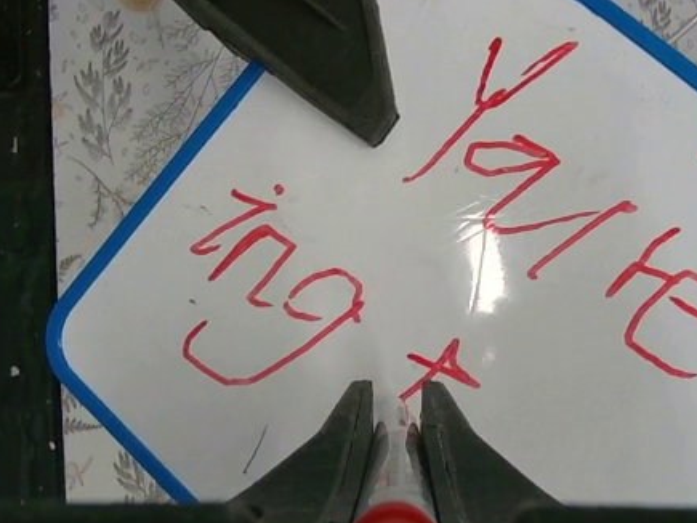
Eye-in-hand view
The surface at (579, 437) lies at roughly 7.0 inches from the camera.
The surface at (308, 150) lies at roughly 8.2 inches from the camera.
The surface at (354, 225) lies at roughly 7.9 inches from the camera.
The surface at (34, 490) lies at roughly 15.3 inches from the camera.
The surface at (157, 304) lies at roughly 8.5 inches from the camera.
The surface at (420, 231) lies at roughly 7.7 inches from the camera.
The depth of the surface at (588, 53) is 7.5 inches.
